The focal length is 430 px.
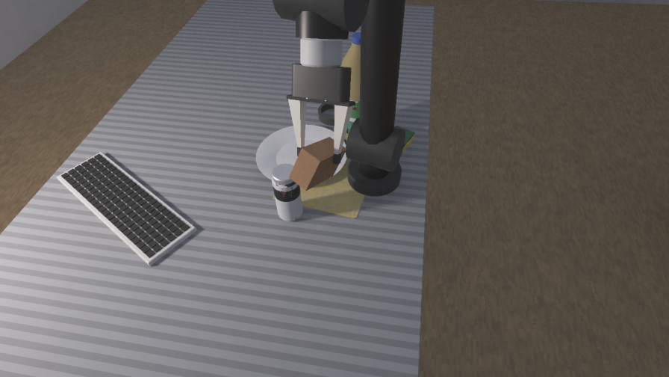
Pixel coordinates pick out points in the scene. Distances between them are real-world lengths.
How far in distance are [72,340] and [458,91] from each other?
244.4 cm

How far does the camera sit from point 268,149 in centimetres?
120.7

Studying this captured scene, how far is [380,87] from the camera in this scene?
0.885 meters

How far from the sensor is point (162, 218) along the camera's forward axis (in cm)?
104.1

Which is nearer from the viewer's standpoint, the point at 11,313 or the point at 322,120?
the point at 11,313

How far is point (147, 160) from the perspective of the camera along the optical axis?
120.8 cm

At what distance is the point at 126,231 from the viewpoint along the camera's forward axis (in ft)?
3.323

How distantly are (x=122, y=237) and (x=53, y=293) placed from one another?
17.4 centimetres

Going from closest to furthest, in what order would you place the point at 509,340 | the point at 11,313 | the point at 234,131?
the point at 11,313 < the point at 234,131 < the point at 509,340

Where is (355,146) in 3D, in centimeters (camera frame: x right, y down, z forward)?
(5.0, -9.9, 101.6)

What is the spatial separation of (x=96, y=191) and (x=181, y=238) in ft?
0.970

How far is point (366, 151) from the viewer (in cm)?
101.1

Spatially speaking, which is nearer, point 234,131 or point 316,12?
point 316,12

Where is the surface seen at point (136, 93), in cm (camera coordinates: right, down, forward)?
(-66.2, -31.8, 144.1)

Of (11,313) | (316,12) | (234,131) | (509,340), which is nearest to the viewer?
(316,12)

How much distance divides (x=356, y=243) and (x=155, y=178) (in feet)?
1.890

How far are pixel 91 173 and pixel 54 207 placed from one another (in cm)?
12.2

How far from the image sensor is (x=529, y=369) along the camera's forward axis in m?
1.530

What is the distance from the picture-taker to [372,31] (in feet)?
2.633

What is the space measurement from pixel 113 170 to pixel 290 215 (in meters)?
0.524

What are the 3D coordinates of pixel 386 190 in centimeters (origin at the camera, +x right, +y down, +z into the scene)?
(12.9, 0.5, 107.5)

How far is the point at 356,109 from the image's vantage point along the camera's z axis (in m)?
1.132

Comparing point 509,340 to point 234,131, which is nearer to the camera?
point 234,131
